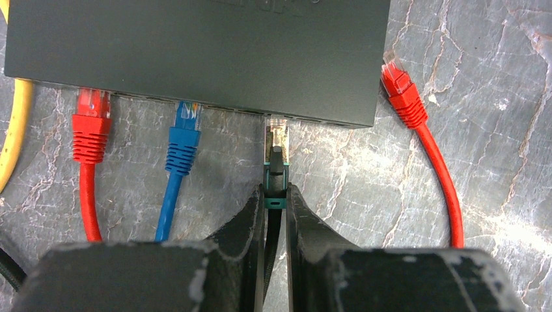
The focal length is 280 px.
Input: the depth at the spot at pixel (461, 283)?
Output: about 1.2 inches
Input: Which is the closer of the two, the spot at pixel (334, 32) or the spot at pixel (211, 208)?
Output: the spot at pixel (334, 32)
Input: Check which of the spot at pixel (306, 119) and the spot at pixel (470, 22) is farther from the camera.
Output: the spot at pixel (470, 22)
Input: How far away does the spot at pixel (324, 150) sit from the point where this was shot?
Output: about 6.1 inches
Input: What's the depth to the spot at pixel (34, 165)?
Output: about 5.5 inches
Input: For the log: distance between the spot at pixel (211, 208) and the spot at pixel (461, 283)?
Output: about 5.3 inches
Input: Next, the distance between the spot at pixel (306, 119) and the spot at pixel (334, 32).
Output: about 1.6 inches
